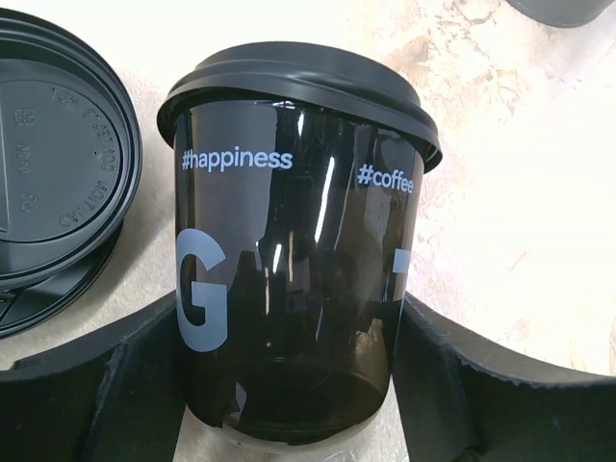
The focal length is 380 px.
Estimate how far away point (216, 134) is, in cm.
9.1
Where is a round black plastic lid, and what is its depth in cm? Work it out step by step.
Location: (69, 129)
Opposite edges: (70, 34), (70, 266)
Apparent size = 266 - 34 = 232 px
Actual size ≈ 7.9 cm
Distance from the camera = focal length * actual size / apparent size = 380 * 7.9 / 232 = 12.9 cm
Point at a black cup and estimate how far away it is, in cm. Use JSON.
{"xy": [304, 143], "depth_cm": 8.7}
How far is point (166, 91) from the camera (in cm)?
17.1
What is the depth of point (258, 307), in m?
0.09
